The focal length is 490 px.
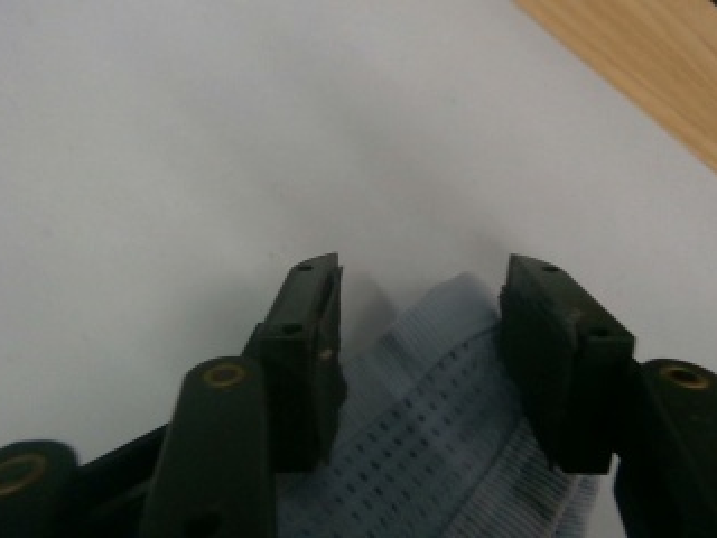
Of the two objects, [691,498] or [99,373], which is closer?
[691,498]

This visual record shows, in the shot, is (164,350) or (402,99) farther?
(402,99)

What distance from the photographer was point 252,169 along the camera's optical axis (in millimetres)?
128

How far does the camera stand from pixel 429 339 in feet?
0.314

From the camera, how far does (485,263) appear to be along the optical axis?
128 mm

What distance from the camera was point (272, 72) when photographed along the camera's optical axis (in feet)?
0.456

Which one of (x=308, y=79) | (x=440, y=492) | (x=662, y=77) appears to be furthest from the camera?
(x=662, y=77)

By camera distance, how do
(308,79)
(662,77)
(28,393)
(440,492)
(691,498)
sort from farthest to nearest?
(662,77), (308,79), (28,393), (440,492), (691,498)

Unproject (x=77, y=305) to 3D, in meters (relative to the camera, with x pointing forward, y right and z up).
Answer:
(0.112, -0.064, -0.008)

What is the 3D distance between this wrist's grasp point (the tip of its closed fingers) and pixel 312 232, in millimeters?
31

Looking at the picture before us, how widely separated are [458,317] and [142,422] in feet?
0.233

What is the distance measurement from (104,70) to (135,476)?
0.113m

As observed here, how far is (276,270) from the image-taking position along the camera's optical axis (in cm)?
12.0

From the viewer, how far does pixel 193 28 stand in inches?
5.54

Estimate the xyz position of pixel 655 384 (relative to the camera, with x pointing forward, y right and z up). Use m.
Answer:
(0.061, 0.038, -0.015)

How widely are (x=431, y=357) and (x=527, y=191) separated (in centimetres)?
6.7

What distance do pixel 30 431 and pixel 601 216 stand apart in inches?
5.91

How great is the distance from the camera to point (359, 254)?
0.408ft

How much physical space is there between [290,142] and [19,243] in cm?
6.9

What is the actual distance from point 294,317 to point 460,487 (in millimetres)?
40

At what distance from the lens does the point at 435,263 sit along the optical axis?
0.413ft

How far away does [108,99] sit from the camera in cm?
13.0

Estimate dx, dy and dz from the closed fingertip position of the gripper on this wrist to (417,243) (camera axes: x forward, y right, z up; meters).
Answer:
(0.015, 0.003, 0.013)

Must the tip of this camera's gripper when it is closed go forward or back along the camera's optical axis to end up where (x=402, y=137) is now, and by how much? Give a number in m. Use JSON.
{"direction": "forward", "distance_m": 0.025}

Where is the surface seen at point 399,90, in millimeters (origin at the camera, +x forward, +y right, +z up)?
(142, 12, 52)

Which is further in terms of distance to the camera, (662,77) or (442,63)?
(662,77)

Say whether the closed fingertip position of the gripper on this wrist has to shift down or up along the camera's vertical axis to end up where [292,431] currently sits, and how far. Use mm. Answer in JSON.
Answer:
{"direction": "down", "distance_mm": 17}
